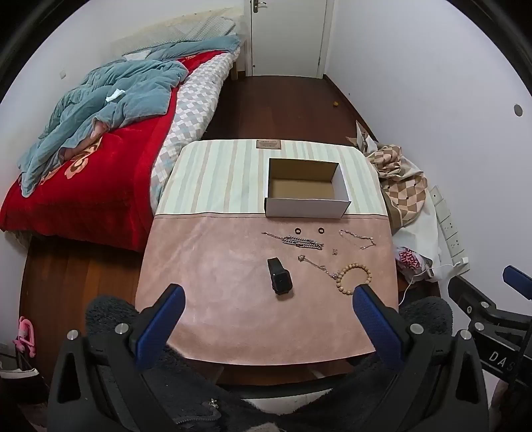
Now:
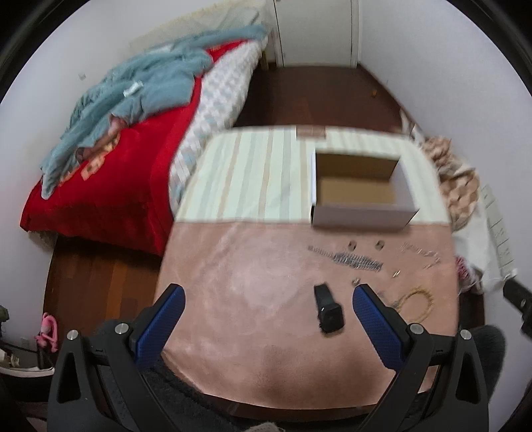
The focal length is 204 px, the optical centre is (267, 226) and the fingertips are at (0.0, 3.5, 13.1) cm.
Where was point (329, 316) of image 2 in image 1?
[279, 279]
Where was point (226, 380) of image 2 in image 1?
[201, 342]
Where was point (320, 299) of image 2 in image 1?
[272, 268]
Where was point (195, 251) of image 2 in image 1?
[173, 238]
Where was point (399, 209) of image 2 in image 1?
[335, 202]
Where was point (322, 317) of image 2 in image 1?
[274, 281]
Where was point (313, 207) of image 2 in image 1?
[265, 200]
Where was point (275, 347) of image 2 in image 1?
[239, 310]
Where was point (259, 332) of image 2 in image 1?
[226, 299]
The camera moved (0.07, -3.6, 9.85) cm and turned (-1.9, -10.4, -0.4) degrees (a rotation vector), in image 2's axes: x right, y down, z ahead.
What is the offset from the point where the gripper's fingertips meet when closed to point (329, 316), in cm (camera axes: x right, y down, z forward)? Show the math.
In image 1: (279, 279)
Lens distortion: too large to triangulate
Depth: about 23.9 cm
Right of the camera: about 8.1 cm
Down from the camera: about 11.7 cm
Offset = (right, down, depth) - fingertips = (8.1, 11.7, 23.9) - (0.0, 3.5, 13.1) = (8.1, 8.2, 10.8) cm
Between the fingers? no
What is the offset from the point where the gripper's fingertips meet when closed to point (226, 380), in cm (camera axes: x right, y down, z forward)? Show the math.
In image 1: (201, 342)
Lens distortion: too large to triangulate
Depth: about 24.9 cm
Right of the camera: about -6.5 cm
Down from the camera: about 24.3 cm
Offset = (right, down, depth) - fingertips = (-6.5, 24.3, 24.9) - (0.0, 3.5, 13.1) = (-6.5, 20.8, 11.8) cm
Between the fingers? no
